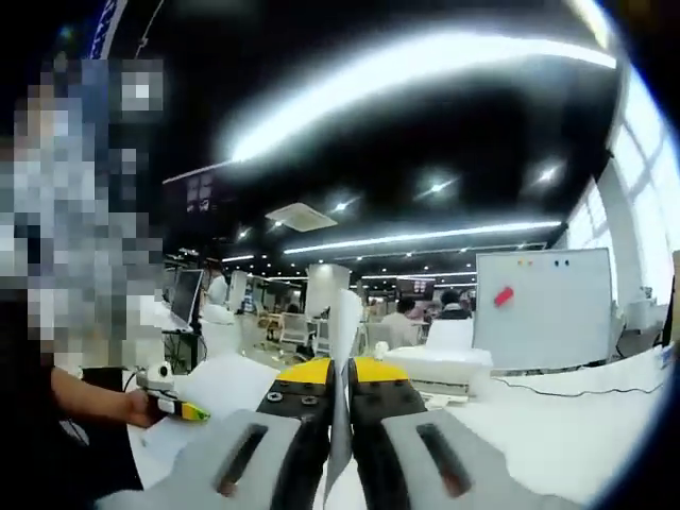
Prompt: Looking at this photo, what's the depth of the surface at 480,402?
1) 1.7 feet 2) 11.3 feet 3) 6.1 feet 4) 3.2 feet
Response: 1

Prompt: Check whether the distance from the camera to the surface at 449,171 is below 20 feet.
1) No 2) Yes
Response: 2

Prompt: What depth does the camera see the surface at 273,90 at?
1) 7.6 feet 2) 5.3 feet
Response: 2

